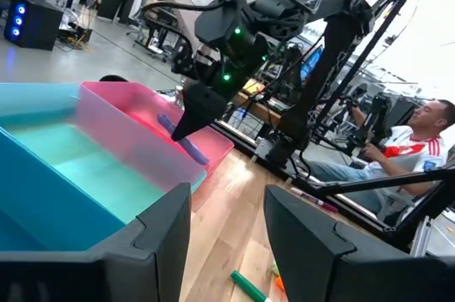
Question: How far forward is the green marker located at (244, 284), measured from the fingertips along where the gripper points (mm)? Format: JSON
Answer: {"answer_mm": 155}

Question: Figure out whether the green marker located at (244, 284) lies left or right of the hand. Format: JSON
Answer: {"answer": "right"}

